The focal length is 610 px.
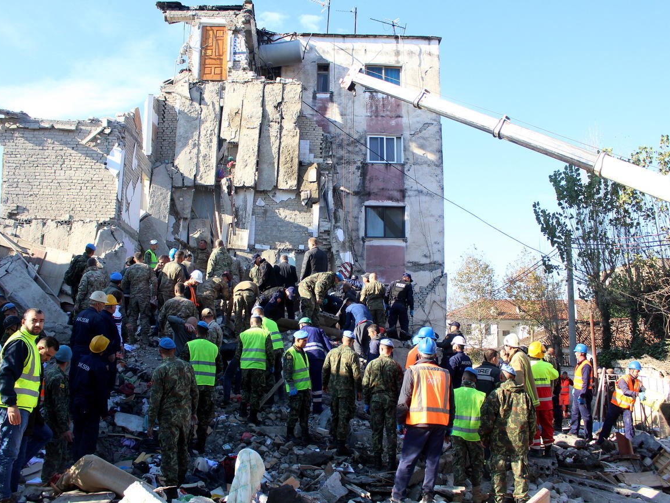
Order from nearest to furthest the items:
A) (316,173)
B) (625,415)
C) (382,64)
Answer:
(625,415)
(316,173)
(382,64)

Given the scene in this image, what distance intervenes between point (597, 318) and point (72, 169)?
64.0 feet

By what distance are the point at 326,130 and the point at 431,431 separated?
19.0 metres

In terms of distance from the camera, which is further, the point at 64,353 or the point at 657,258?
the point at 657,258

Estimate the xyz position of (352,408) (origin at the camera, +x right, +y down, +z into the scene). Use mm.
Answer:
(241, 2138, 8369)

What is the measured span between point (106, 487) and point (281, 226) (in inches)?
603

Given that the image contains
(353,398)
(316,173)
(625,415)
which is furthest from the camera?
(316,173)

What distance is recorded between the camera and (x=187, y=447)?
278 inches

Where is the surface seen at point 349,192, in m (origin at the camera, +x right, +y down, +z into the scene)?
(0.56, -2.35, 24.32)

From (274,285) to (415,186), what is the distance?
12.7 metres

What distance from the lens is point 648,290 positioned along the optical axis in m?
21.7

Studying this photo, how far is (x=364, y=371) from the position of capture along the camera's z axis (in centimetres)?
860

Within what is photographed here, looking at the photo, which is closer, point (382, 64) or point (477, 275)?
point (382, 64)

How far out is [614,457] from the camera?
1033 centimetres

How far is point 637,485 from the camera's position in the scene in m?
9.06

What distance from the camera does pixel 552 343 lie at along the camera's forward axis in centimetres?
2599

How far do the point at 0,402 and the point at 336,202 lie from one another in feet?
60.3

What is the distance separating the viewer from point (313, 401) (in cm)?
980

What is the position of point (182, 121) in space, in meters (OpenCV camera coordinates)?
(-5.31, -4.51, 21.25)

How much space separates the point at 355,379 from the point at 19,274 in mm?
8194

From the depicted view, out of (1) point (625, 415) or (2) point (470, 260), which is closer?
(1) point (625, 415)

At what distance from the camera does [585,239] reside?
23509 millimetres

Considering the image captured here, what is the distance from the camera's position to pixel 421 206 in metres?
24.4
